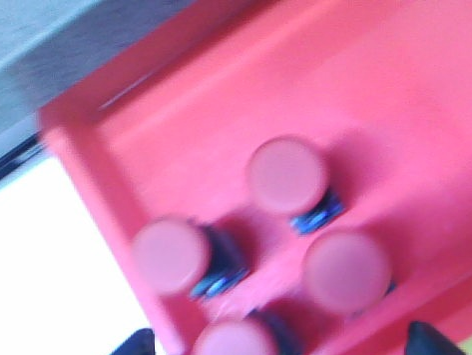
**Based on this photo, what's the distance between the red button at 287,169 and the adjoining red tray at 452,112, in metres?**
Going straight from the red button at 287,169 to the adjoining red tray at 452,112 covers 0.122 metres.

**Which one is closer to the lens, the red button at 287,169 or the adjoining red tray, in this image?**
Weighing the red button at 287,169 against the adjoining red tray for camera distance, the nearer is the red button.

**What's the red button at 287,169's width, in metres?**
For the red button at 287,169, the width is 0.036 metres.

